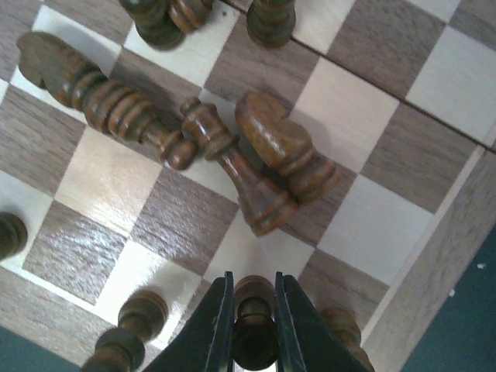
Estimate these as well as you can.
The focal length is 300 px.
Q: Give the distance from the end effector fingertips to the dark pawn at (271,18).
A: My estimate: 8.0 cm.
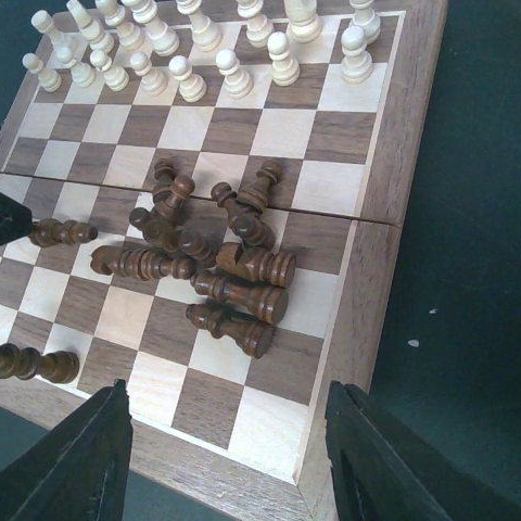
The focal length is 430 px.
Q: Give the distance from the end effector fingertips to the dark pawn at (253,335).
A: My estimate: 9.2 cm.
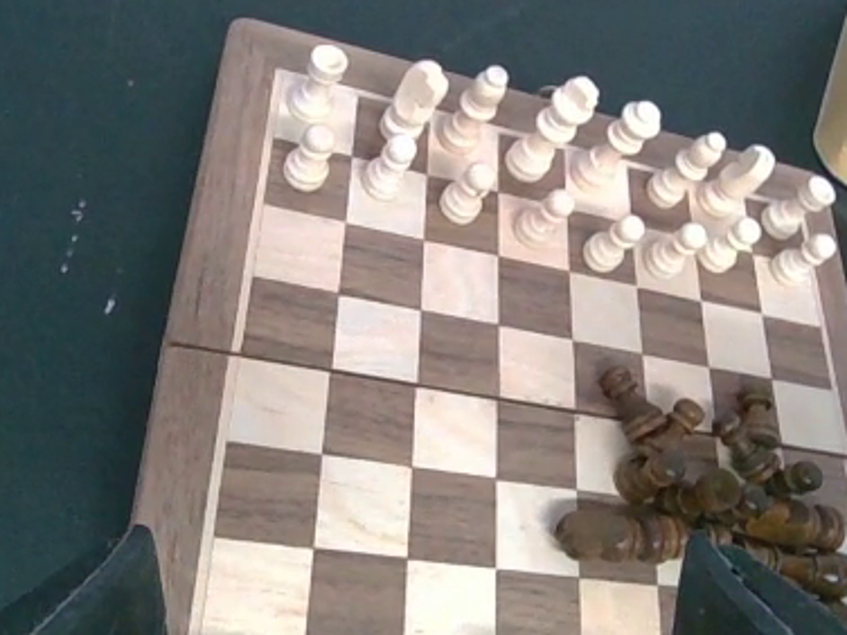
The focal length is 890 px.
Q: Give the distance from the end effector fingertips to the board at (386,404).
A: My estimate: 20.4 cm.
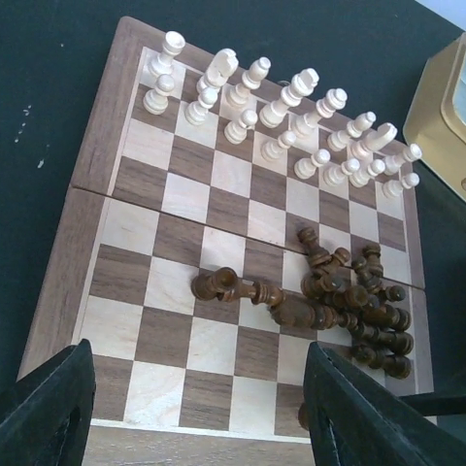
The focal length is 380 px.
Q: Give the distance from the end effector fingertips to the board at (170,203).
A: My estimate: 15.5 cm.
